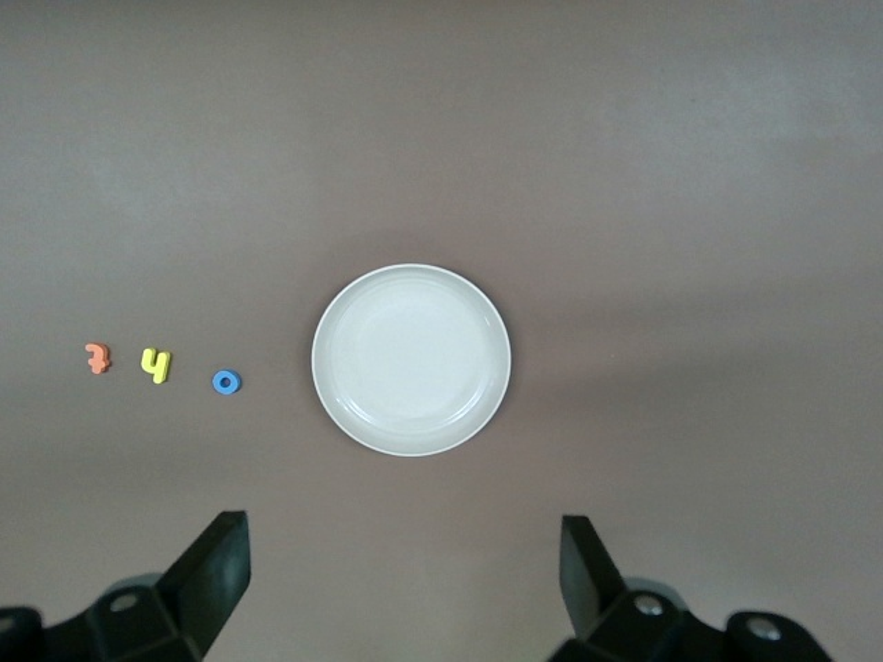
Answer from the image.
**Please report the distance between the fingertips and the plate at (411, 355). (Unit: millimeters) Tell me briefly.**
Around 392mm, I'd say.

